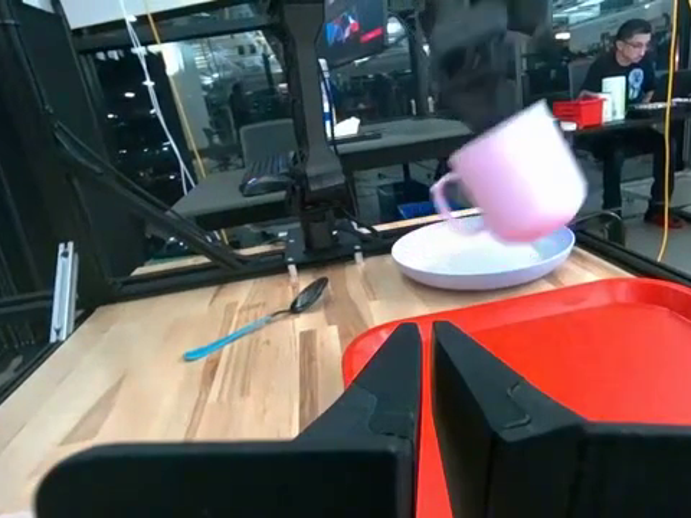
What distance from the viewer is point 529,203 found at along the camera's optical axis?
1.143 feet

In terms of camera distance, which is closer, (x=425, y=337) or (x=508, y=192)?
(x=508, y=192)

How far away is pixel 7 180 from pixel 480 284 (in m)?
3.404

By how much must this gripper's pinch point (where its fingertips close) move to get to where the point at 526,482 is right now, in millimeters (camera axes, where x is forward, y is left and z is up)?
(-60, -1, -5)

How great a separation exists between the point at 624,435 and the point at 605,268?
0.630 m

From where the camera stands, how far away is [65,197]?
28.95 inches

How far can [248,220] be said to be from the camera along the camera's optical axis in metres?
1.162

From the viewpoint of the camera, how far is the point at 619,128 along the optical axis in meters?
2.841

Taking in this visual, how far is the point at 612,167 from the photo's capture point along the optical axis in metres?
3.205

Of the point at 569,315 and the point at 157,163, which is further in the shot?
the point at 157,163

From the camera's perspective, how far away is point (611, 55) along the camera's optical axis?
295.5 centimetres

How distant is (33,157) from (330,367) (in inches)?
22.26

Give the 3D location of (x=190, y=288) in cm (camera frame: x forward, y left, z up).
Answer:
(78.7, 25.2, -4.9)

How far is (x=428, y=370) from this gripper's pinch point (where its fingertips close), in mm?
279

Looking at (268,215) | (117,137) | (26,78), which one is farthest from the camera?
(117,137)

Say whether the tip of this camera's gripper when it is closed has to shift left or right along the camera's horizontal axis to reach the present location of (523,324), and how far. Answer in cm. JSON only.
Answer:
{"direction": "right", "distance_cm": 17.0}

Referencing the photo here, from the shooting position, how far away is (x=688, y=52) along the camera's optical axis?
3.033m

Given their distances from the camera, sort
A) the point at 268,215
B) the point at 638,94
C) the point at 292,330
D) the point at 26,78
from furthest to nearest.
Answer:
1. the point at 638,94
2. the point at 268,215
3. the point at 26,78
4. the point at 292,330

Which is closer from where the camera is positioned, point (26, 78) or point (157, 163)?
point (26, 78)

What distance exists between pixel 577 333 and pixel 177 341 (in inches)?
18.37

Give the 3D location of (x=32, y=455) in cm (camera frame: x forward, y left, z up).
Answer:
(42.4, 27.2, -17.1)

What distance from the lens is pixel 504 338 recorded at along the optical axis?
464 mm

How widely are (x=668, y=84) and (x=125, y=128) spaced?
4282 millimetres

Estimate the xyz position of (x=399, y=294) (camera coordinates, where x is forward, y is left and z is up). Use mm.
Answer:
(618, -73, -47)

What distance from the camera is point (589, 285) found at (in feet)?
1.624

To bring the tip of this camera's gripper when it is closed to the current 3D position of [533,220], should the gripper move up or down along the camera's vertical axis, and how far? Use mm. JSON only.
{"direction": "up", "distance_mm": 48}

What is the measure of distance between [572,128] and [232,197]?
2437 millimetres
